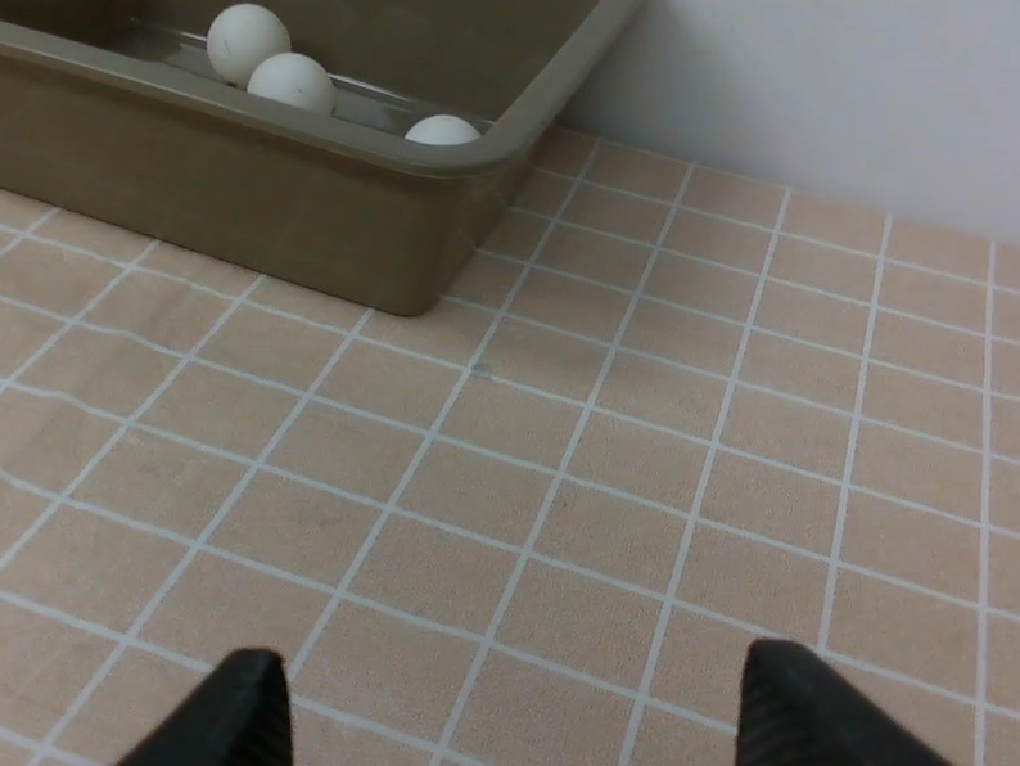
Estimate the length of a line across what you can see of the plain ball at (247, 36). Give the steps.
Real size ≈ 3.8 cm
Edges: (211, 63), (275, 16)
Apparent size = √((275 − 211)² + (63 − 16)²) = 79 px
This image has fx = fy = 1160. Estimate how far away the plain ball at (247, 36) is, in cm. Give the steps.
Depth = focal length × real size / apparent size = 1160 × 3.8 / 79 = 55.8 cm
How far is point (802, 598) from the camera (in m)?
0.376
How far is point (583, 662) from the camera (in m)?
0.347
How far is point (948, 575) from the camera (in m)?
0.390
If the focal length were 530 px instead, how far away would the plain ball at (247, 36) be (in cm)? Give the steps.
Depth = focal length × real size / apparent size = 530 × 3.8 / 79 = 25.5 cm
